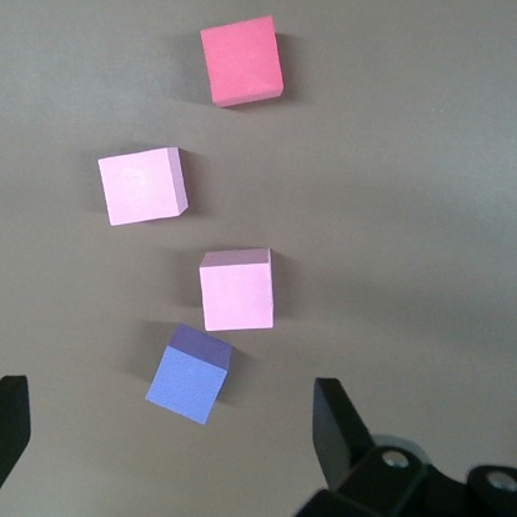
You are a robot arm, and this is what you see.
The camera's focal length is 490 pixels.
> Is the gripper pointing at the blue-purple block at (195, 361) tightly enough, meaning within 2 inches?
no
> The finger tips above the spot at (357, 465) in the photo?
yes
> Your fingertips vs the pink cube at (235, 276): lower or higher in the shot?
lower
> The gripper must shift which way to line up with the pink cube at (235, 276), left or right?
right
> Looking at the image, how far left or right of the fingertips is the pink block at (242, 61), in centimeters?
right by 4.4 centimeters
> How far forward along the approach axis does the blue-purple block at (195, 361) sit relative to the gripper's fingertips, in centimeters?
approx. 27.5 centimeters
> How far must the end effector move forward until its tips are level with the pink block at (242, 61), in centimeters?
approx. 24.8 centimeters
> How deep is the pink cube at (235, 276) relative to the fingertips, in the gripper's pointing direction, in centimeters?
approx. 26.4 centimeters
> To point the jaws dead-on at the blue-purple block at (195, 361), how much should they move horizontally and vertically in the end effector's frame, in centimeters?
right by 0.4 centimeters, then down by 9.0 centimeters
